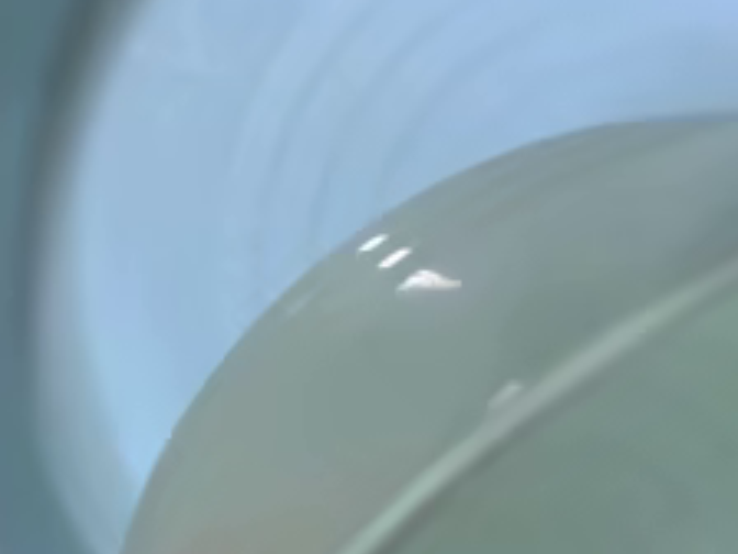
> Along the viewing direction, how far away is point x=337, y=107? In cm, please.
14.4
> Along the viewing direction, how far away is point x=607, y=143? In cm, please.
14.2
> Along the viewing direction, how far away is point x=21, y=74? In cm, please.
13.4
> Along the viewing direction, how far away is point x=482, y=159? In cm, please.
14.5
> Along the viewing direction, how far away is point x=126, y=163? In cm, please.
14.4
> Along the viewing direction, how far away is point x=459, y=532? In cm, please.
14.8
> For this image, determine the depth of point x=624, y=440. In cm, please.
14.8
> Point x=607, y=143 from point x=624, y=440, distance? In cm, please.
3.8
